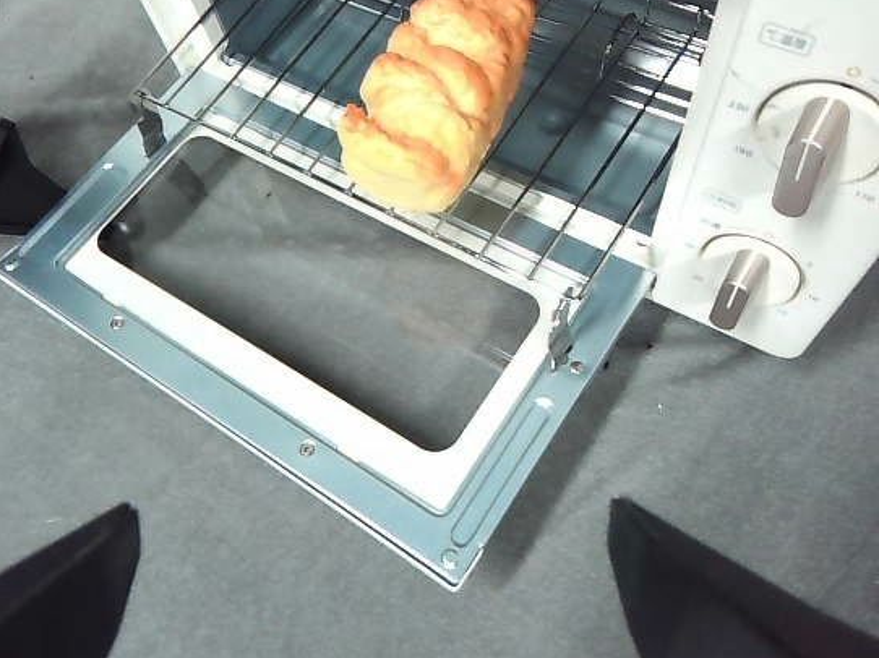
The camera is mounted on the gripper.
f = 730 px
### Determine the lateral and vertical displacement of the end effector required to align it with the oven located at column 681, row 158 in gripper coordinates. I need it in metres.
0.107m to the right, then 0.042m up

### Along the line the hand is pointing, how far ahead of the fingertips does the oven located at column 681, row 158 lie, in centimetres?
15.8cm

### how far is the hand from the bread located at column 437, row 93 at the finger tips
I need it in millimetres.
211mm

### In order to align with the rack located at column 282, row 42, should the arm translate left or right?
left

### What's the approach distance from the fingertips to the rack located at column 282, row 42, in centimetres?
36.3cm

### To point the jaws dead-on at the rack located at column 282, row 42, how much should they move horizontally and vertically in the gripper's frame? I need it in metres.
0.053m to the left, then 0.084m up

